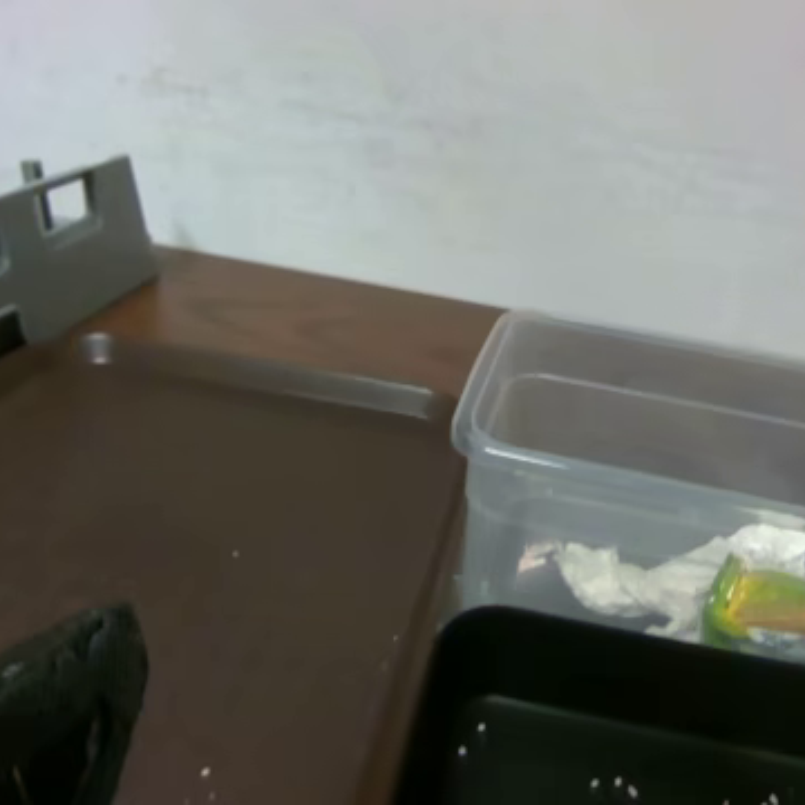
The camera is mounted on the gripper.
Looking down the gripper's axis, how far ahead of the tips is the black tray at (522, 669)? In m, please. The remaining forward travel before the fingers are even with the black tray at (522, 669) is 0.139 meters.
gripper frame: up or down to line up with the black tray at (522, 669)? In the gripper frame, the vertical direction toward the black tray at (522, 669) is down.
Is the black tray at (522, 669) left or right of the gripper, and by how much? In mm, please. The left/right gap between the gripper fingers and the black tray at (522, 669) measures 11 millimeters to the right.
